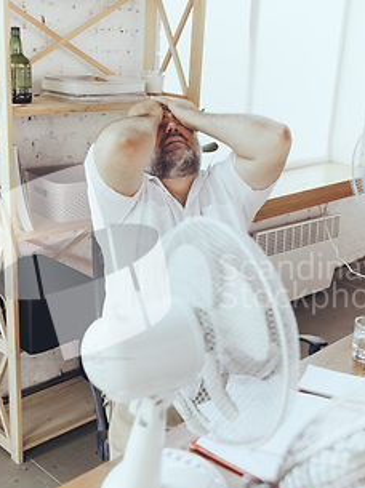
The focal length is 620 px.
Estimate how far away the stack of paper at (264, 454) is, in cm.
115.3
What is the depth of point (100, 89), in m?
2.172
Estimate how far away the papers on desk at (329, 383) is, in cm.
142.5
